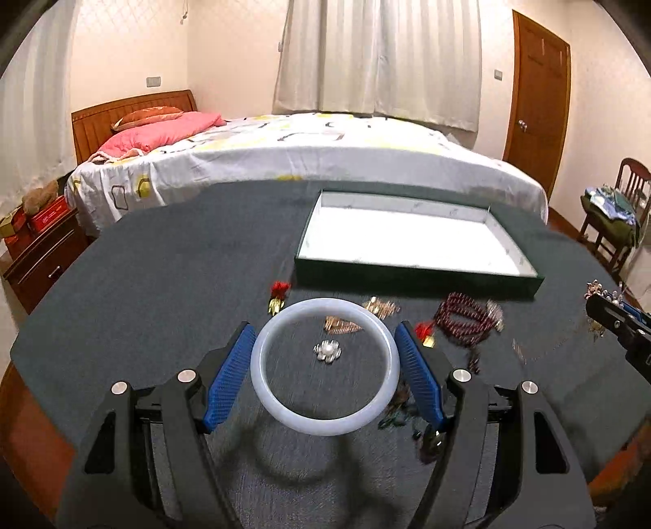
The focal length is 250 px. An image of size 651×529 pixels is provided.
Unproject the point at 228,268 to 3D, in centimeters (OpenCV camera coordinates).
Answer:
(-12.5, 0.7, 30.4)

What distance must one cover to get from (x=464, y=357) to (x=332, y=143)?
63.0cm

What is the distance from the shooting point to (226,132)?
3.463 ft

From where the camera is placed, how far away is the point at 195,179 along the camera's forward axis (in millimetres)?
678

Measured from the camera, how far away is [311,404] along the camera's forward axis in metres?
0.173

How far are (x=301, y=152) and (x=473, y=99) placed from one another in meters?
1.835

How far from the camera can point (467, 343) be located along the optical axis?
0.210 meters

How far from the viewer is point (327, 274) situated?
0.900 feet

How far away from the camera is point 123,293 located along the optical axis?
25.8 cm

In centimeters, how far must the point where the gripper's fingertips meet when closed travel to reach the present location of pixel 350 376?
8.9

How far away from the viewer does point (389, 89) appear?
1541 mm

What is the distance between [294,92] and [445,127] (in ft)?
4.126

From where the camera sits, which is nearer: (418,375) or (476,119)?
(418,375)

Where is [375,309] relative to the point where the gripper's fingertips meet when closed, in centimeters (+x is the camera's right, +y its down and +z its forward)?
(5.1, 1.3, 12.0)

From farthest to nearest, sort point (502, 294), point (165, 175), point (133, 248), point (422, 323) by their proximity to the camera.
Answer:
point (165, 175) > point (133, 248) > point (502, 294) > point (422, 323)

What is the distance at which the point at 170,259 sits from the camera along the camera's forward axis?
319 millimetres

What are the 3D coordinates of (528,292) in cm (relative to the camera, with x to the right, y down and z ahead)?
(27.4, 4.0, 25.6)

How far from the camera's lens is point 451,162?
0.587 meters

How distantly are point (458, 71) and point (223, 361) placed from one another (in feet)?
7.442

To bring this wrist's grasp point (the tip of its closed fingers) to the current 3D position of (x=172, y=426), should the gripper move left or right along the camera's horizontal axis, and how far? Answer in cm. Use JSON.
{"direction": "left", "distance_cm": 4.1}

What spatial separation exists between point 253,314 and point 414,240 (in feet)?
0.823

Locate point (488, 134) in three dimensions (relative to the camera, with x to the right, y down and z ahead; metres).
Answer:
(1.433, -1.135, 1.650)

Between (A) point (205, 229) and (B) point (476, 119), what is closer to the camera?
(A) point (205, 229)

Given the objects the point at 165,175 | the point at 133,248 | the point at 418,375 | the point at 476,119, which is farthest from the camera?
the point at 476,119

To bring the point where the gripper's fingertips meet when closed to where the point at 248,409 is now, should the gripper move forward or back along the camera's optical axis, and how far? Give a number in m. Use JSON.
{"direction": "forward", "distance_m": 0.035}

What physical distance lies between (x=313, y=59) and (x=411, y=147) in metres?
1.536

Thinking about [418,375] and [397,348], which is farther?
[397,348]
